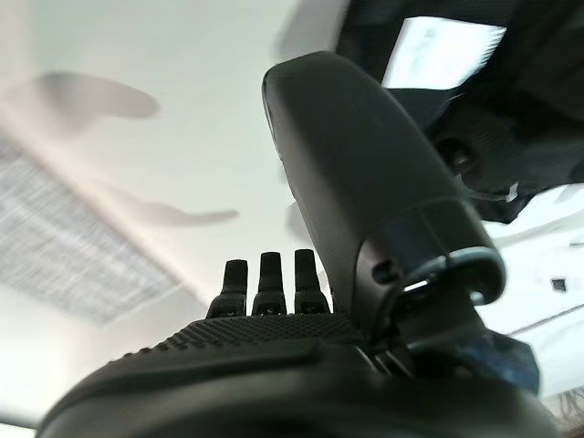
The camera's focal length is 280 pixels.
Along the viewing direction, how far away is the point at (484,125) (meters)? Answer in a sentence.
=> The estimated depth of the point at (484,125) from the camera is 0.150 m.
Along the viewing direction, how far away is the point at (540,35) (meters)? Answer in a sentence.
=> The estimated depth of the point at (540,35) from the camera is 0.157 m.
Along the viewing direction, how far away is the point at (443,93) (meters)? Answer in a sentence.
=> The estimated depth of the point at (443,93) from the camera is 0.154 m.
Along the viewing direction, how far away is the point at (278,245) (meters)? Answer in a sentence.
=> The estimated depth of the point at (278,245) from the camera is 0.364 m.
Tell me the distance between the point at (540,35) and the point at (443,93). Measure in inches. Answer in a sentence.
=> The direct distance between the point at (540,35) and the point at (443,93) works out to 2.8 in.
